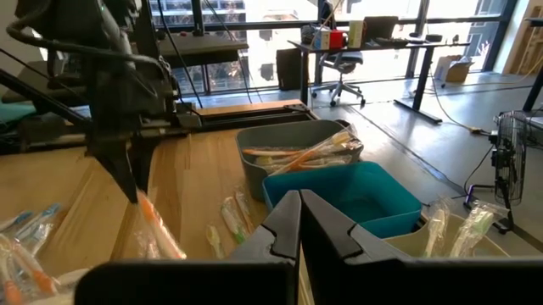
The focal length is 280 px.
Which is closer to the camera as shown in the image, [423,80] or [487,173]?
[487,173]

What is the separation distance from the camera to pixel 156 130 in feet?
1.067

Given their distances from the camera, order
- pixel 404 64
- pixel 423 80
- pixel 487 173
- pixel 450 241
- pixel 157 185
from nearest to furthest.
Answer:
pixel 450 241 < pixel 157 185 < pixel 487 173 < pixel 423 80 < pixel 404 64

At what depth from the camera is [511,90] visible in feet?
12.237

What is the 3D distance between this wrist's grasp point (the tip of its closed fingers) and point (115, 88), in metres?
0.265

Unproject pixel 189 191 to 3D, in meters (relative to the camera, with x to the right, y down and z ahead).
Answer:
(-0.152, 0.070, 0.478)

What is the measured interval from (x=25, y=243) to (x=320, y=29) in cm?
224.0

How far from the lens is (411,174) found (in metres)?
2.010

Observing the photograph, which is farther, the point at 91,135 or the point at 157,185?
the point at 157,185

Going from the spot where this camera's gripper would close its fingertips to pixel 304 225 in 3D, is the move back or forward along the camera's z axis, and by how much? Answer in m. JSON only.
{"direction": "back", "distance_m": 0.021}

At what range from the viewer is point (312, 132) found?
1.798 feet

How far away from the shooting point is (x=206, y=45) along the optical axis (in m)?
1.062

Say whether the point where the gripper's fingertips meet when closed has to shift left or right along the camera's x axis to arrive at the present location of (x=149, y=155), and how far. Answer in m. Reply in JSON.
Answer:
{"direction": "left", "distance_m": 0.160}

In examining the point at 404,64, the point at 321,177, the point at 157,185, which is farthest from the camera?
the point at 404,64

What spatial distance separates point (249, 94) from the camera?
3.601 m

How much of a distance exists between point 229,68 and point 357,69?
173.0cm

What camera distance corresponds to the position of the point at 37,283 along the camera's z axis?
0.294 m

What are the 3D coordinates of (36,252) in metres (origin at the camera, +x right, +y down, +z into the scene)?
(-0.305, 0.128, 0.344)

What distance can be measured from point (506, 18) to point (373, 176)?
5.318 meters

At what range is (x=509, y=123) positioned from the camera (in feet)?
5.076

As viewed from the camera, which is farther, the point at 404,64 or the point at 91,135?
the point at 404,64

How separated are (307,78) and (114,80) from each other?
240.3 cm

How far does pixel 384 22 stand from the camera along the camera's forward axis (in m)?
2.366

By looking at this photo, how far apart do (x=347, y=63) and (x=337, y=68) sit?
120 millimetres

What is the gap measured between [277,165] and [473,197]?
5.873 ft

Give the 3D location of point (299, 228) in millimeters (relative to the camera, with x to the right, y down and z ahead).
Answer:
(6, 22, 77)

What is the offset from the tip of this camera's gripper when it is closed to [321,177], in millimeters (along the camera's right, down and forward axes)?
(59, 21, 315)
